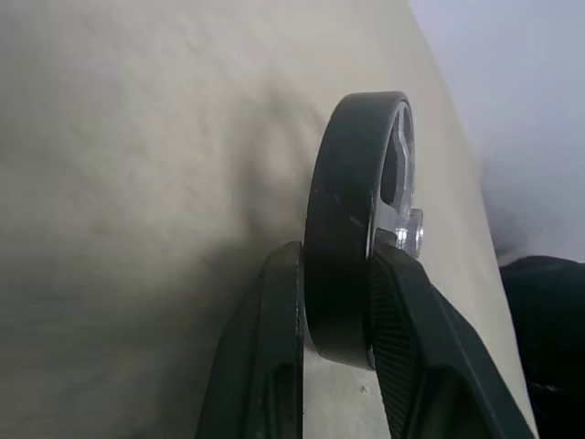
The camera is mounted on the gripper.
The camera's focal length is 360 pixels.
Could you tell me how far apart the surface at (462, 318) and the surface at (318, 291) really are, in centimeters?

approx. 2.9 centimeters

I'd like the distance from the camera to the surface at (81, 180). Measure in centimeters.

approx. 6.6 centimeters

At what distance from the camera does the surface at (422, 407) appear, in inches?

approx. 2.4 inches

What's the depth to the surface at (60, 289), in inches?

approx. 2.4 inches

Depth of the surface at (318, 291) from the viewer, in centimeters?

approx. 8.1 centimeters

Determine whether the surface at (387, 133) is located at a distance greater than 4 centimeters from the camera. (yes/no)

yes

